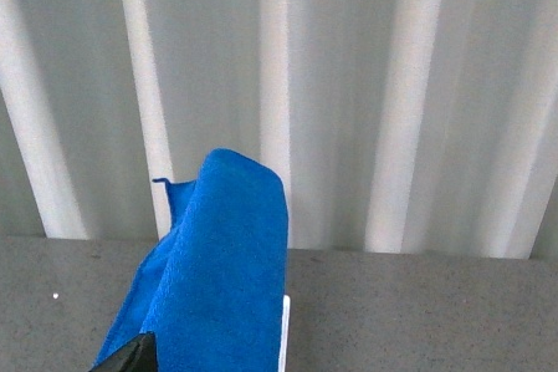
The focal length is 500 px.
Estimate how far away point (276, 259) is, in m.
0.41
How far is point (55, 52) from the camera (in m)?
0.55
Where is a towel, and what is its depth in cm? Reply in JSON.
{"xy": [213, 319], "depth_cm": 30.9}
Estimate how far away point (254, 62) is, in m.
0.57
